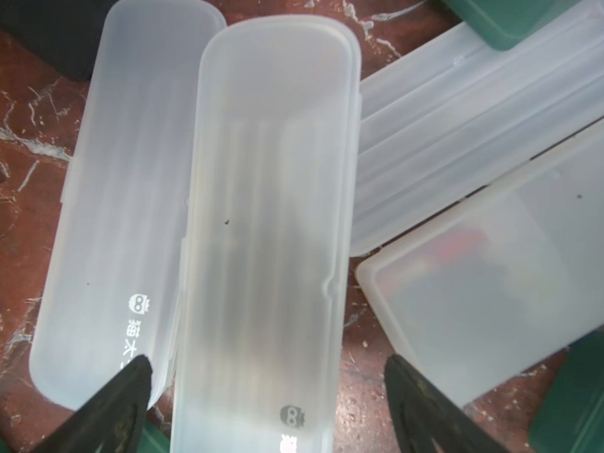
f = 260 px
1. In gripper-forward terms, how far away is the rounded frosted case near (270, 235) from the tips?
3.6 centimeters ahead.
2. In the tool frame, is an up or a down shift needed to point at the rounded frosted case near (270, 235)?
Move up.
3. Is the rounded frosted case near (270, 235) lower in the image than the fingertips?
No.
